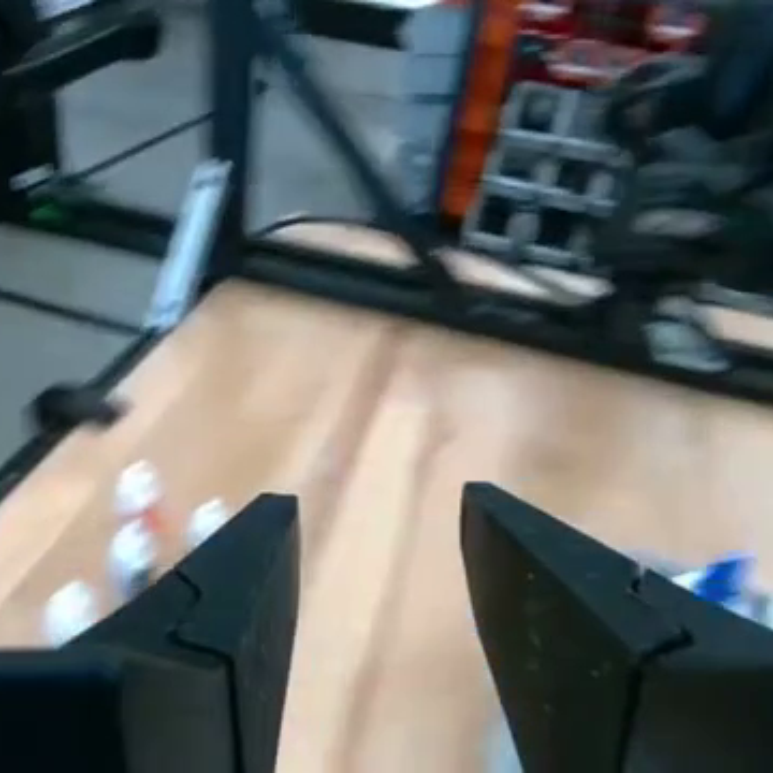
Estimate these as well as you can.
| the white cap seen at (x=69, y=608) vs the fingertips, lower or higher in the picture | lower |
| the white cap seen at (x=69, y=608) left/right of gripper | left |
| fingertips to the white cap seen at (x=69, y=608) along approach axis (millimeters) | 153 |
